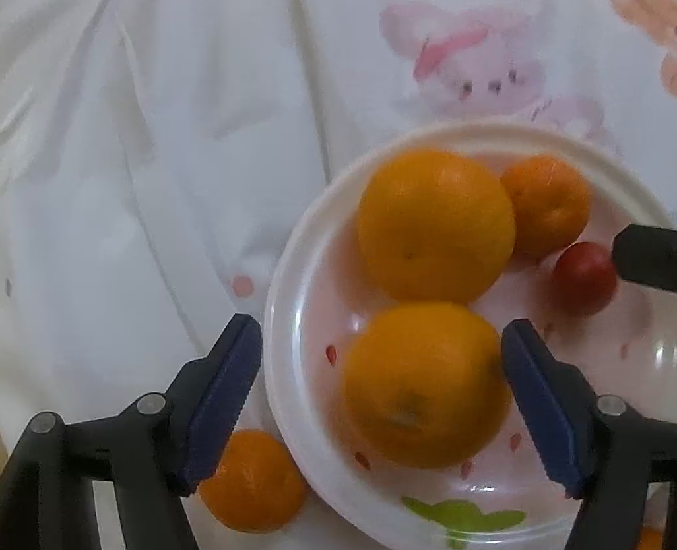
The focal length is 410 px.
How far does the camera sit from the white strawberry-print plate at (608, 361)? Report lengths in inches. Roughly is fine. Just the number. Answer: 6
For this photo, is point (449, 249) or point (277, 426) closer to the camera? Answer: point (449, 249)
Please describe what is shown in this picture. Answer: A gripper is positioned over a plate holding orange fruits and a small red item, with another small orange fruit lying on the pale cloth beside the plate.
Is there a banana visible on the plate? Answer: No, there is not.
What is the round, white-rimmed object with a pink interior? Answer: A plate.
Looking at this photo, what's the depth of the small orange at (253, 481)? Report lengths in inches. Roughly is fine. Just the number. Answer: 5
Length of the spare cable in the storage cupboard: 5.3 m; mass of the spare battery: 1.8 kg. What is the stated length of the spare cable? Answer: The stated length of the spare cable is 5.3 m.
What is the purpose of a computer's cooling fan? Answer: A cooling fan moves air through a computer to carry heat away from its components.
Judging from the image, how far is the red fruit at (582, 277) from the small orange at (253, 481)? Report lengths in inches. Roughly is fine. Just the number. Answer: 6
